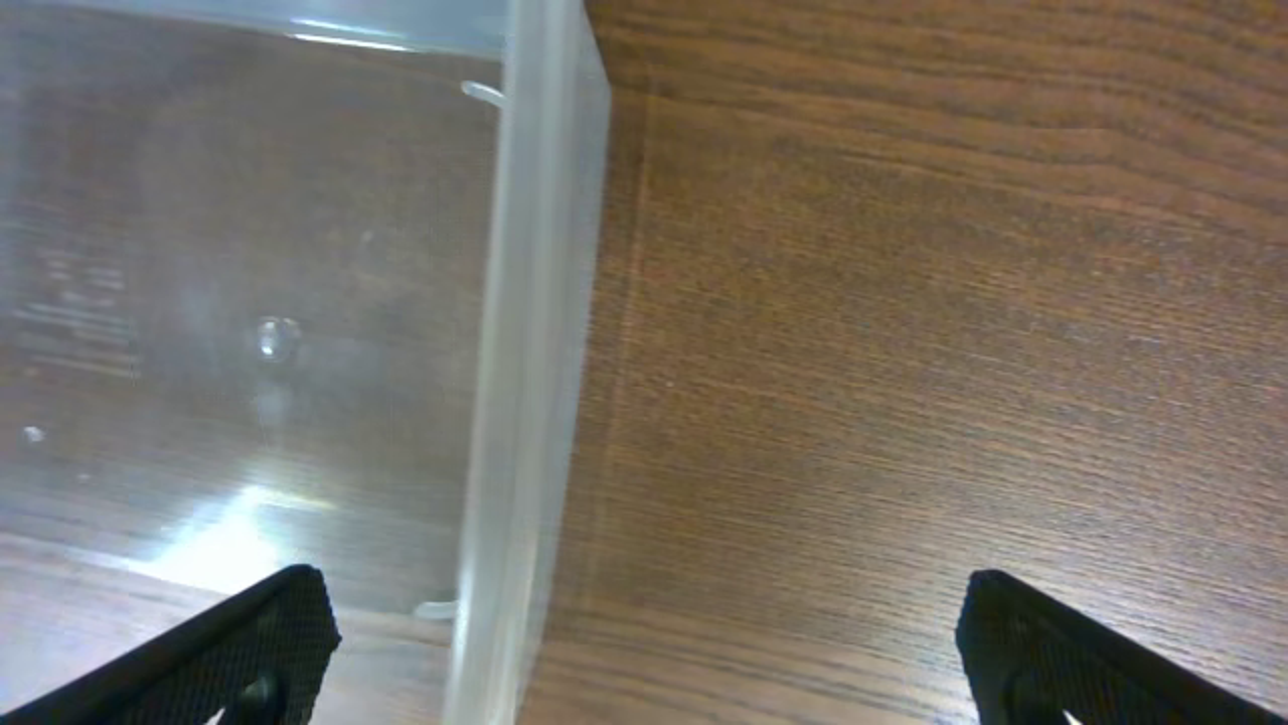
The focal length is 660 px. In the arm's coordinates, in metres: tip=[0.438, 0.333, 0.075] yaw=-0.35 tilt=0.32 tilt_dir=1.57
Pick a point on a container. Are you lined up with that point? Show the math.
Container: at (302, 170)
Spot straight below the gripper: (673, 448)
Offset right in the picture ≈ -0.103 m
Offset up in the picture ≈ 0.075 m
Picture right, in the arm's axes = (cos(yaw), sin(yaw)) = (cos(-0.35), sin(-0.35)) = (0.939, -0.343)
Picture up, in the arm's axes = (-sin(yaw), cos(yaw)) = (0.343, 0.939)
Move = offset right × picture right + offset up × picture up = -0.103 × (0.939, -0.343) + 0.075 × (0.343, 0.939) = (-0.071, 0.106) m
Target = tip + move = (0.438, 0.333) + (-0.071, 0.106) = (0.367, 0.439) m
Distance to move = √((-0.071)² + 0.106²) = 0.128 m
Lined up (within 0.02 m)? 0.128 ≥ 0.02, so no
